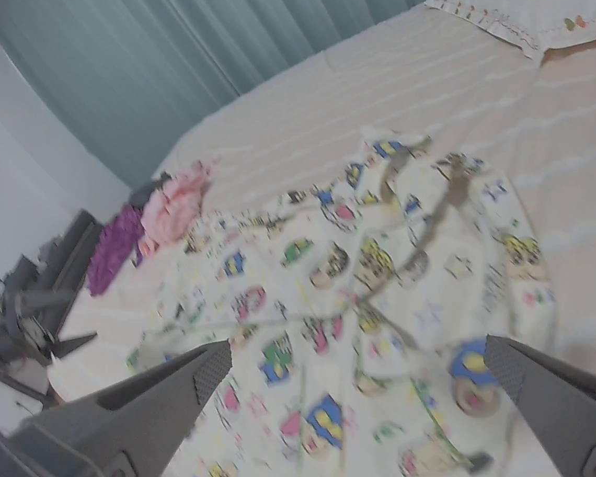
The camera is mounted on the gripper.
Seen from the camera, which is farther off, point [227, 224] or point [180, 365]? point [227, 224]
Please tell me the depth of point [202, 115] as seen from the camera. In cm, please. 178.3
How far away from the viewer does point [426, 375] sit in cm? 15.7
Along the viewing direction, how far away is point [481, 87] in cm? 31.3
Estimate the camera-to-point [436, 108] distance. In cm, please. 34.9
